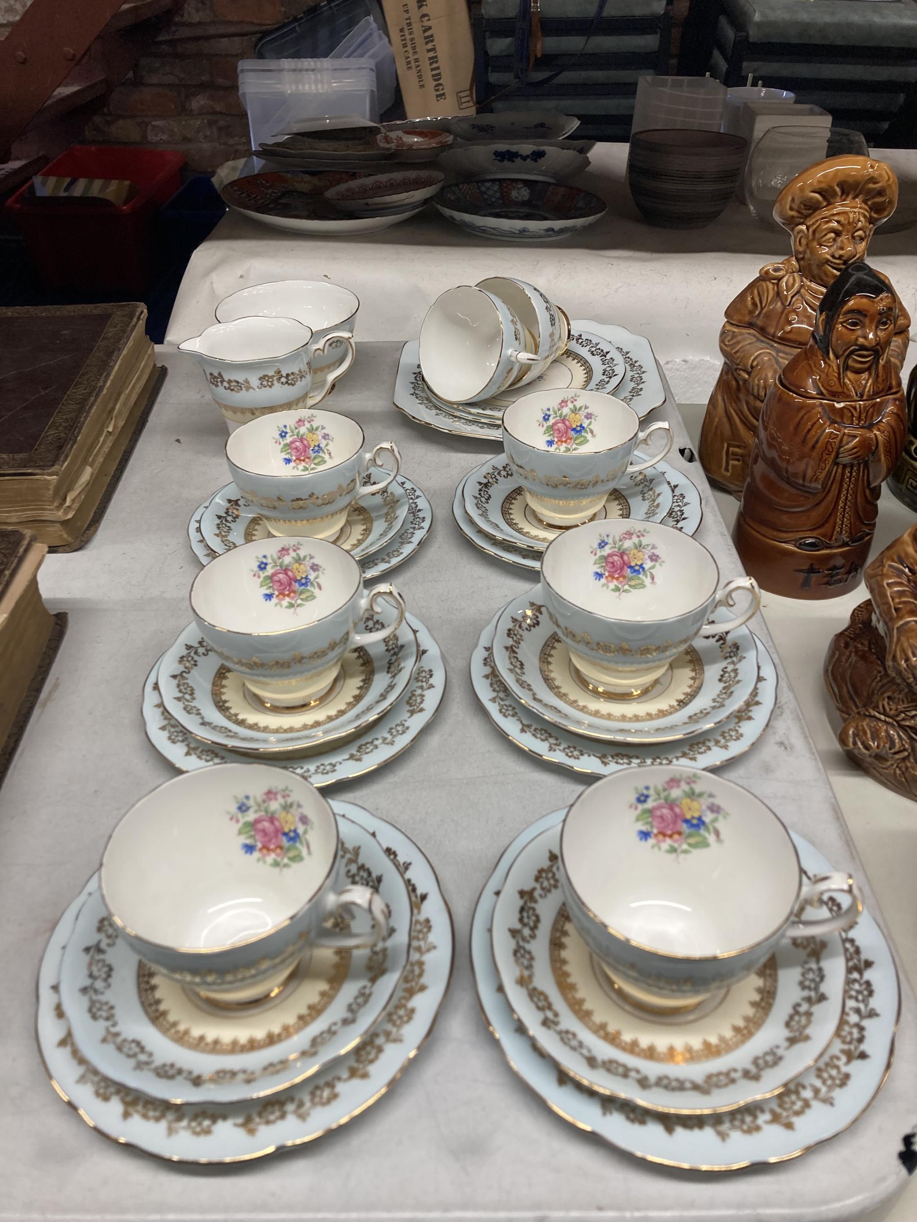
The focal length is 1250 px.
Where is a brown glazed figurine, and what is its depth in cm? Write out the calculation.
Position in the image: (793, 301)
Edges: (707, 474), (866, 157)
Span in pixels = √((866 - 707)² + (474 - 157)²) = 355 px
True span ≈ 23.6 cm
Distance from the camera = focal length · true span / span in pixels = 1250 · 23.6 / 355 = 83.1 cm
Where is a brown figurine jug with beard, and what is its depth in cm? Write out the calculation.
Position in the image: (825, 446)
Edges: (789, 595), (869, 268)
Span in pixels = √((869 - 789)² + (595 - 268)²) = 337 px
True span ≈ 20.2 cm
Distance from the camera = focal length · true span / span in pixels = 1250 · 20.2 / 337 = 74.9 cm
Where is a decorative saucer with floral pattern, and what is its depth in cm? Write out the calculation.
Position in the image: (724, 1129)
Edges: (489, 1027), (885, 1074)
Span in pixels = √((885 - 489)² + (1074 - 1027)²) = 399 px
True span ≈ 15.4 cm
Distance from the camera = focal length · true span / span in pixels = 1250 · 15.4 / 399 = 48.2 cm
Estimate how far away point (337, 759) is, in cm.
60.3
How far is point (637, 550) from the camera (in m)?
0.686
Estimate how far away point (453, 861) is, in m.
0.575
